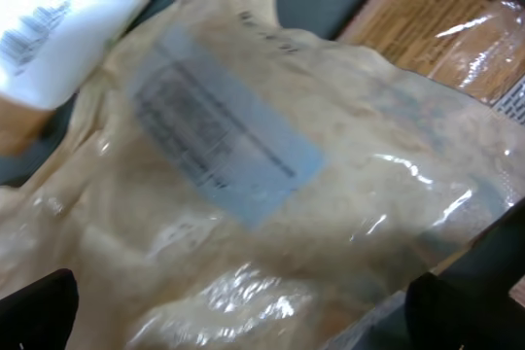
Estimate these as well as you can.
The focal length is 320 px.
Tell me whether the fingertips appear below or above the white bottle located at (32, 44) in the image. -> below
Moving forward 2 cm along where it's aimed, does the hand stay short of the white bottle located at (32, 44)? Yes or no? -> yes
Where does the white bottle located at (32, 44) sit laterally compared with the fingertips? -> left by 6.9 cm
